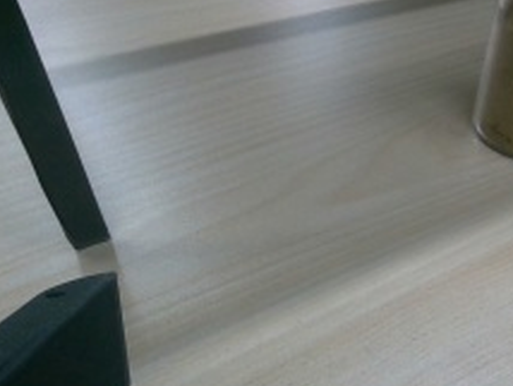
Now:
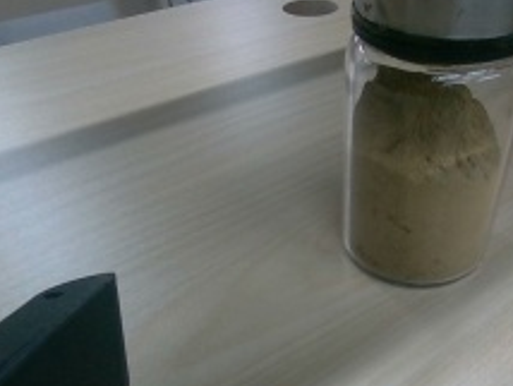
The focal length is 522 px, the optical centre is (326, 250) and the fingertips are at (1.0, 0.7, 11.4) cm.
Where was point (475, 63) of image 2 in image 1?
out of view
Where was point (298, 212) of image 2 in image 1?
[431, 103]
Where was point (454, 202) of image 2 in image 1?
out of view
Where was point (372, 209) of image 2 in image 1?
out of view
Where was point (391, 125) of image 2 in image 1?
out of view
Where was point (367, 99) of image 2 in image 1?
out of view
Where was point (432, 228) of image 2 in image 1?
out of view
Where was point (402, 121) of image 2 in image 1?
out of view
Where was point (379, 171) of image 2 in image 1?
out of view
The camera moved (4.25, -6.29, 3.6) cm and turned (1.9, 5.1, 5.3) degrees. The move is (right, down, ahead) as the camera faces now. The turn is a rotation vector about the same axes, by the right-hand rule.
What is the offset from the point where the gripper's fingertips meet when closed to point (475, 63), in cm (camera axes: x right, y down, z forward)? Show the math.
Same point in image 1: out of view, so can't triangulate
Depth by eye ≈ 18.8 cm
Right of the camera = (x - centre x) · depth / focal length = (475 - 326) · 18.8 / 522 = 5.4 cm
Down from the camera = (y - centre y) · depth / focal length = (63 - 250) · 18.8 / 522 = -6.7 cm
Offset = (right, down, depth) - fingertips = (5.4, -6.7, 18.8) - (1.0, 0.7, 11.4) = (4.4, -7.4, 7.4) cm
Between the fingers? no
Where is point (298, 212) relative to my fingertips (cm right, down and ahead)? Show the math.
Same point in image 1: (431, 103)
Lens distortion: small
With the camera's turn undone = (431, 103) rotated by (-1.9, -5.1, -5.3) degrees = (370, 116)
Shift in y = 116 - 212 = -96 px
Pixels from centre = 116 - 250 = -134 px
Depth = (focal length · move down - pixels from centre · move ahead) / shift = (522 · (-6.29) - (-134) · 3.6) / (-96) = (-3283.38 - (-482.4)) / (-96) = -2800.98 / (-96) = 29.2 cm
Right of the camera = (x - centre x) · depth / focal length = (298 - 326) · 29.2 / 522 = -1.6 cm
Down from the camera = (y - centre y) · depth / focal length = (212 - 250) · 29.2 / 522 = -2.1 cm
Offset = (right, down, depth) - fingertips = (-1.6, -2.1, 29.2) - (1.0, 0.7, 11.4) = (-2.6, -2.8, 17.8) cm
Between the fingers? no
